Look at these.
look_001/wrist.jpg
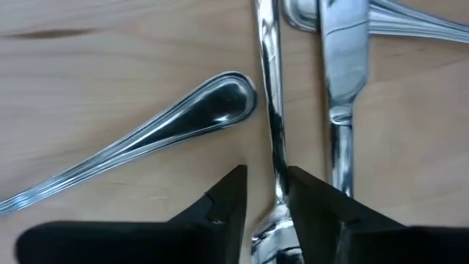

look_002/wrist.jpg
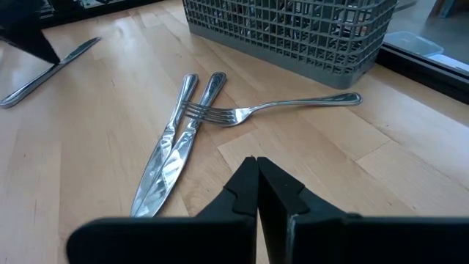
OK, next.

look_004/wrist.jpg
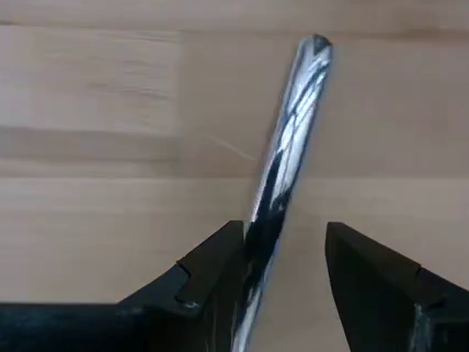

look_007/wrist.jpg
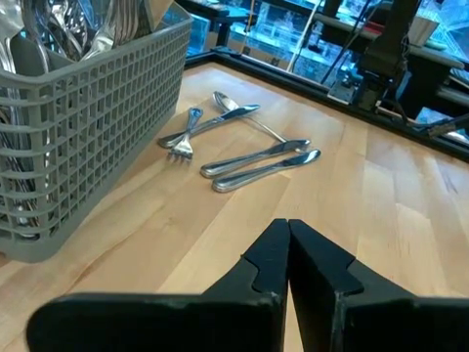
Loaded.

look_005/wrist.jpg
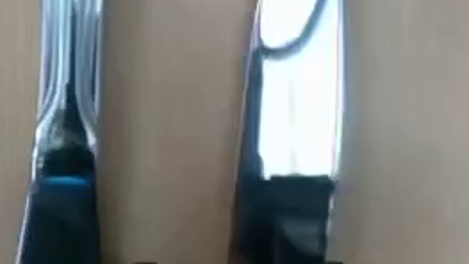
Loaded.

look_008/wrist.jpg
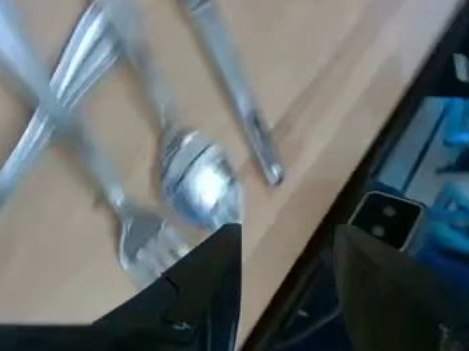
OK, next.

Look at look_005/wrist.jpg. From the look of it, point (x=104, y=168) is 10.6 centimeters from the camera.
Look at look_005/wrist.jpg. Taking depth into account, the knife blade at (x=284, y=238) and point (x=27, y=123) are 5.2 centimeters apart.
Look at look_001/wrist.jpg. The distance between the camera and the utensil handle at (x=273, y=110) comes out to 9.3 centimeters.
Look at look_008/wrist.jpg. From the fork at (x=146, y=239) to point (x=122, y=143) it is 4.6 centimeters.
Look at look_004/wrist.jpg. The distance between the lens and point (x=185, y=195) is 11.4 centimeters.
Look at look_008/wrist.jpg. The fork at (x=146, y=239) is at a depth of 19.4 centimeters.
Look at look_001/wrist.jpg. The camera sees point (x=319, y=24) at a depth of 8.8 centimeters.
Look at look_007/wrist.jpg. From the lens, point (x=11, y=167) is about 17.8 centimeters away.
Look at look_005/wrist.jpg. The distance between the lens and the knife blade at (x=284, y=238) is 10.9 centimeters.
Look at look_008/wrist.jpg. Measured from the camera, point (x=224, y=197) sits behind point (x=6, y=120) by 7.3 centimeters.
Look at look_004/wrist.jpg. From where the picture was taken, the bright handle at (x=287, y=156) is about 11.5 centimeters away.
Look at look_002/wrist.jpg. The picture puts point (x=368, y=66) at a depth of 29.7 centimeters.
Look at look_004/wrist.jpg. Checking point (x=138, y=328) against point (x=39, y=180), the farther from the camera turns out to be point (x=39, y=180).
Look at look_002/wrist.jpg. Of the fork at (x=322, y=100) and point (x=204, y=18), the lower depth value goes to the fork at (x=322, y=100).
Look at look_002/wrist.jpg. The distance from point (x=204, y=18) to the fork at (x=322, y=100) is 24.3 centimeters.
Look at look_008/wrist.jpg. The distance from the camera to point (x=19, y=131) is 14.7 centimeters.
